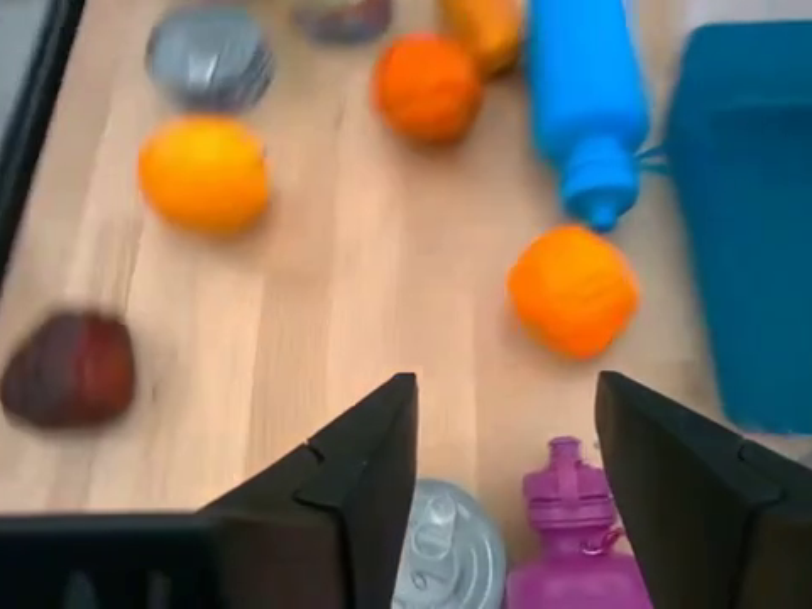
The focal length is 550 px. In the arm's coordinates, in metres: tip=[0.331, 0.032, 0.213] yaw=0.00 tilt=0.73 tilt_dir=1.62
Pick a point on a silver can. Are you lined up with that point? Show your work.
Silver can: pixel (447, 545)
Where the gripper would land if lowered straight down: (497, 471)
Error right in the picture ≈ -0.027 m
Error up in the picture ≈ -0.039 m
Picture right, in the arm's axes = (cos(yaw), sin(yaw)) = (cos(0.00), sin(0.00)) = (1.000, 0.000)
Picture up, in the arm's axes = (-sin(yaw), cos(yaw)) = (0.000, 1.000)
Move = error right * picture right + error up * picture up = -0.027 * (1.000, 0.000) + (-0.039) * (0.000, 1.000) = (-0.027, -0.039) m
Target = tip + move = (0.331, 0.032) + (-0.027, -0.039) = (0.304, -0.007) m
Distance to move = sqrt((-0.027)^2 + (-0.039)^2) = 0.047 m
Lined up (within 0.02 m)? 0.047 >= 0.02, so no
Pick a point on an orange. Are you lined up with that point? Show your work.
Orange: pixel (572, 290)
Where the gripper would land if lowered straight down: (497, 471)
Error right in the picture ≈ 0.040 m
Error up in the picture ≈ 0.087 m
Picture right, in the arm's axes = (cos(yaw), sin(yaw)) = (cos(0.00), sin(0.00)) = (1.000, 0.000)
Picture up, in the arm's axes = (-sin(yaw), cos(yaw)) = (0.000, 1.000)
Move = error right * picture right + error up * picture up = 0.040 * (1.000, 0.000) + 0.087 * (0.000, 1.000) = (0.040, 0.087) m
Target = tip + move = (0.331, 0.032) + (0.040, 0.087) = (0.371, 0.119) m
Distance to move = sqrt(0.040^2 + 0.087^2) = 0.096 m
Lined up (within 0.02 m)? 0.096 >= 0.02, so no
